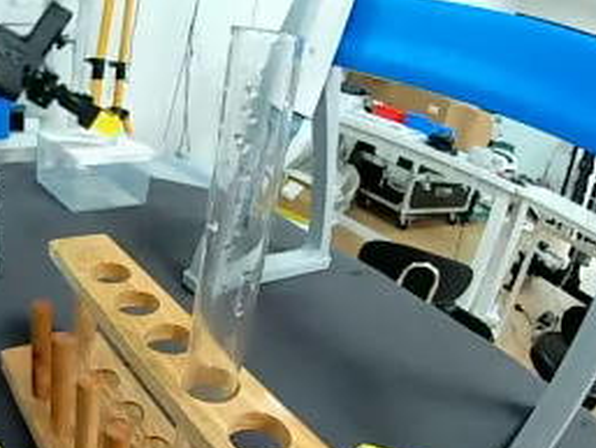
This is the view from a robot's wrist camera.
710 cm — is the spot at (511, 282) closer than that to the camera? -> Yes.
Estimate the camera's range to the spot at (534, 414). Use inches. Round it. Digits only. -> 9
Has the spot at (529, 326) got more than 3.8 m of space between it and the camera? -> No.
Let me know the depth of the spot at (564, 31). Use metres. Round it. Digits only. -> 0.24
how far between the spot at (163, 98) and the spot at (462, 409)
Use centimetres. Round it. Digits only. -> 252
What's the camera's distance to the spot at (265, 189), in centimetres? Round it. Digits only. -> 14
